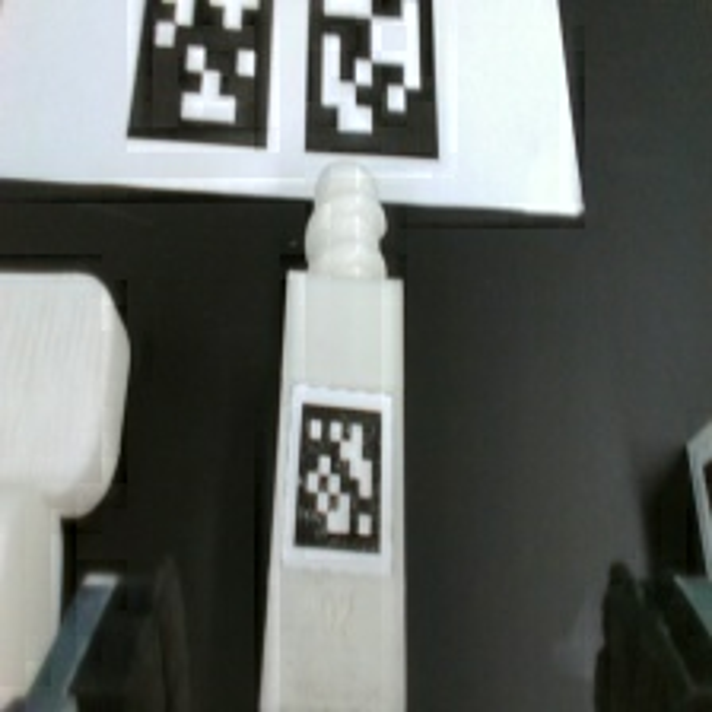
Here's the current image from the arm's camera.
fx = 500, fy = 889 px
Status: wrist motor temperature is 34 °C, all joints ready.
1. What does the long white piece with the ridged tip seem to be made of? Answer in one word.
Plastic
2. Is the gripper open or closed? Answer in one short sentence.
The gripper is open.
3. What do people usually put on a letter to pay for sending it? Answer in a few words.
A postage stamp
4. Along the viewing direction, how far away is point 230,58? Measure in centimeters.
Looks like 18.5 centimetres.
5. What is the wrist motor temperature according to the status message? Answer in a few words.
34 °C
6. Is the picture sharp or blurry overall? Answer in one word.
Blurry
